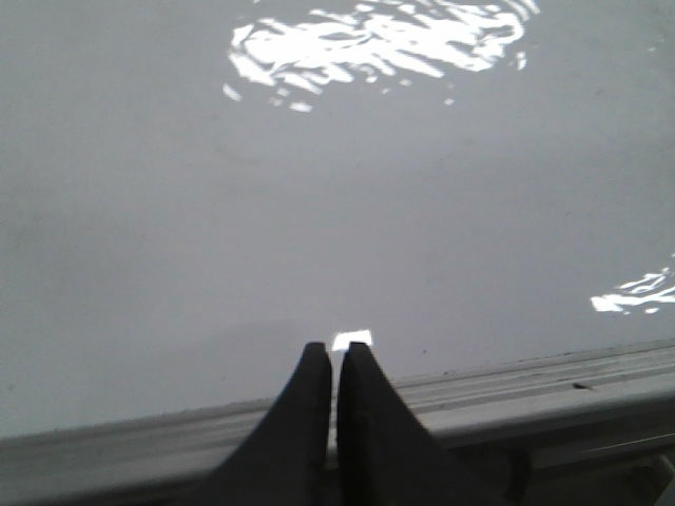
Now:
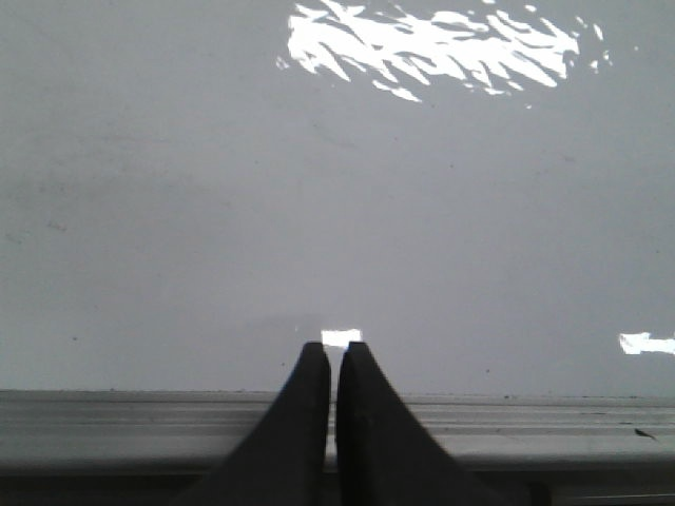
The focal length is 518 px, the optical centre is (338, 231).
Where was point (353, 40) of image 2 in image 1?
[245, 57]
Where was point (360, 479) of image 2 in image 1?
on the gripper
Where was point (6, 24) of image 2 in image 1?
out of view
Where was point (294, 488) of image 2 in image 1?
on the gripper
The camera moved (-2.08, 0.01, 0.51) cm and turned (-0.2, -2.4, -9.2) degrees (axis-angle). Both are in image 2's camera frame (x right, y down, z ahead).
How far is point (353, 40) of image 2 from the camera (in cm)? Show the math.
In image 1: (245, 57)
Lens distortion: small
Without the rotation = (245, 57) rotated by (0.2, 2.4, 9.2) degrees = (296, 45)
Shift in x = 296 - 353 = -57 px
Pixels from centre = 296 - 338 = -42 px
Depth = (focal length × move right - pixels from centre × move ahead) / shift = (518 × (-2.08) - (-42) × 0.51) / (-57) = (-1077.44 - (-21.42)) / (-57) = -1056.02 / (-57) = 18.5 cm
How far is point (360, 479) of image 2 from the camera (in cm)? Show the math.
In image 1: it moves with the camera, so can't triangulate
Estimated depth ≈ 7.3 cm
